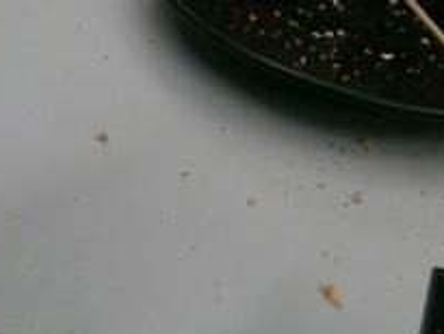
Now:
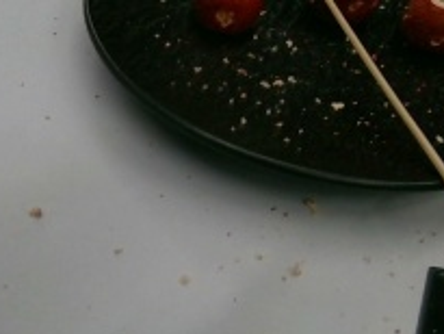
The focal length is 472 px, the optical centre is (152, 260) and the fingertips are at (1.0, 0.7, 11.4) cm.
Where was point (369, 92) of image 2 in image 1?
[415, 47]
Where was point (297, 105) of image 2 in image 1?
[349, 53]
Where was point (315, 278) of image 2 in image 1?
[375, 206]
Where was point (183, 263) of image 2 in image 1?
[248, 187]
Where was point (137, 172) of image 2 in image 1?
[197, 107]
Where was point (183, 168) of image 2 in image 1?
[241, 105]
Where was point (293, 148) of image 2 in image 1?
[352, 83]
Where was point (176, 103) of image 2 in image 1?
[237, 36]
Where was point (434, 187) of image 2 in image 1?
out of view
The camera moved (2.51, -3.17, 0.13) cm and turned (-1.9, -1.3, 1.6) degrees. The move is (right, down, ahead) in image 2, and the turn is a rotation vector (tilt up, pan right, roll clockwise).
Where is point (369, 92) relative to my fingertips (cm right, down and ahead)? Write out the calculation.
Match in image 1: (415, 47)
Lens distortion: small
With the camera's turn undone = (415, 47) rotated by (1.9, 1.3, -1.6) degrees = (427, 17)
Disparity in y = 17 − 92 = -75 px
Pixels from centre = 17 − 260 = -243 px
Depth = (focal length × move down − pixels from centre × move ahead) / disparity = (472 × (-3.17) − (-243) × 0.13) / (-75) = (-1496.24 − (-31.59)) / (-75) = -1464.65 / (-75) = 19.5 cm
Right of the camera = (x − centre x) × depth / focal length = (369 − 152) × 19.5 / 472 = 9.0 cm
Down from the camera = (y − centre y) × depth / focal length = (92 − 260) × 19.5 / 472 = -6.9 cm
Offset = (right, down, depth) − fingertips = (9.0, -6.9, 19.5) − (1.0, 0.7, 11.4) = (8.0, -7.6, 8.1) cm
Between the fingers? no
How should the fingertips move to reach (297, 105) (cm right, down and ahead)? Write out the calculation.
Match in image 1: (349, 53)
Lens distortion: small
With the camera's turn undone = (349, 53) rotated by (1.9, 1.3, -1.6) degrees = (359, 26)
Disparity in y = 26 − 105 = -79 px
Pixels from centre = 26 − 260 = -234 px
Depth = (focal length × move down − pixels from centre × move ahead) / disparity = (472 × (-3.17) − (-234) × 0.13) / (-79) = (-1496.24 − (-30.42)) / (-79) = -1465.82 / (-79) = 18.6 cm
Right of the camera = (x − centre x) × depth / focal length = (297 − 152) × 18.6 / 472 = 5.7 cm
Down from the camera = (y − centre y) × depth / focal length = (105 − 260) × 18.6 / 472 = -6.1 cm
Offset = (right, down, depth) − fingertips = (5.7, -6.1, 18.6) − (1.0, 0.7, 11.4) = (4.7, -6.8, 7.2) cm
Between the fingers? no
